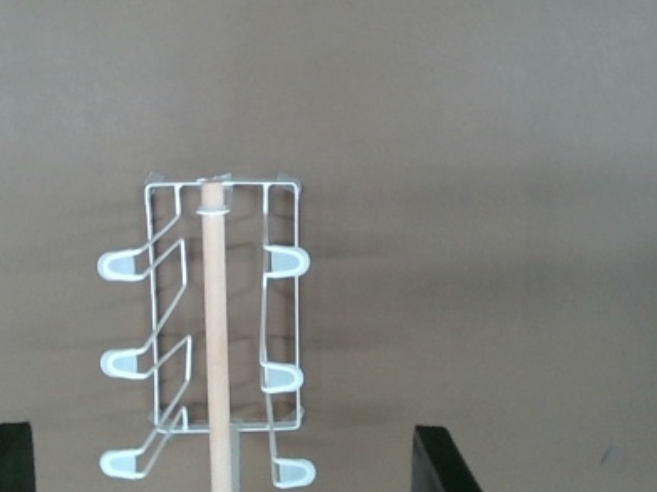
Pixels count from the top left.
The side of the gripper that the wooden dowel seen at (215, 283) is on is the left.
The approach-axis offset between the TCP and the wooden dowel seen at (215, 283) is 240 mm.
